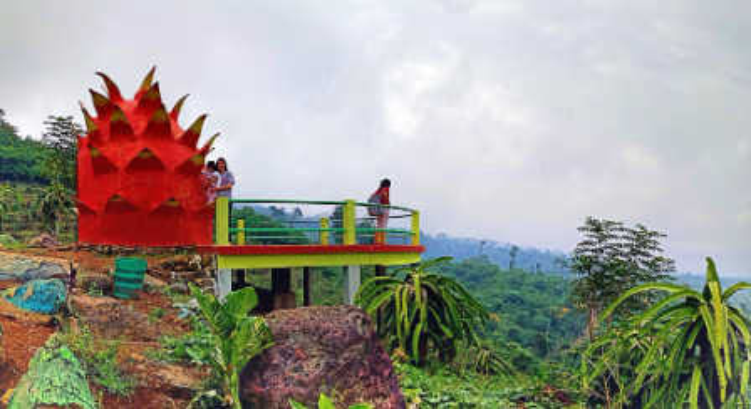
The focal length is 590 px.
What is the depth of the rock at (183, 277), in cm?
804.7
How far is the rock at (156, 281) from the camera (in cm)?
770.3
